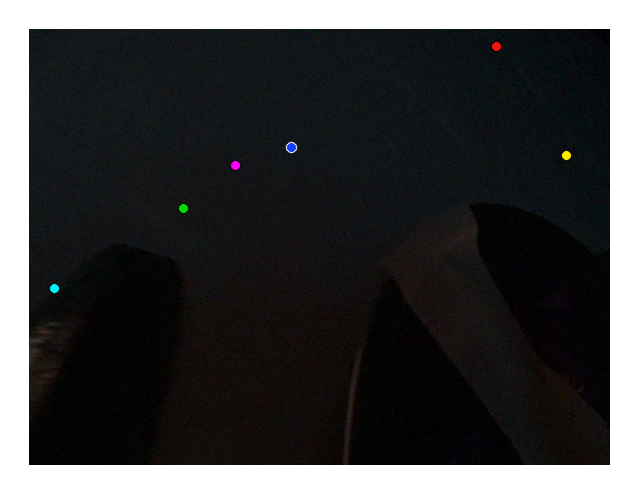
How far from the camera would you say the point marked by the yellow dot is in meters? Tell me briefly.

The depth is 0.347 meters.

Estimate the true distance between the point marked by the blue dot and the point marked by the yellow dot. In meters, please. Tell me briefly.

Around 0.224 meters.

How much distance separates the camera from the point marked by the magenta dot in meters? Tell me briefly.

Roughly 0.149 meters from the viewpoint.

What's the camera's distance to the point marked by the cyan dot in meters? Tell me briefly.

It's about 0.104 meters away.

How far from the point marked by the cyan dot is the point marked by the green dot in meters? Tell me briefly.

Around 0.034 meters.

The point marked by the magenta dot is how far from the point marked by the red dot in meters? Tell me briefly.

The distance is about 0.244 meters.

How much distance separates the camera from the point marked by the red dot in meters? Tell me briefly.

Maybe 0.349 meters.

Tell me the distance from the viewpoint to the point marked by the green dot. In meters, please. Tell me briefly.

0.132 meters from the camera.

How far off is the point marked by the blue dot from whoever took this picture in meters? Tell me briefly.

Depth: 0.169 meters.

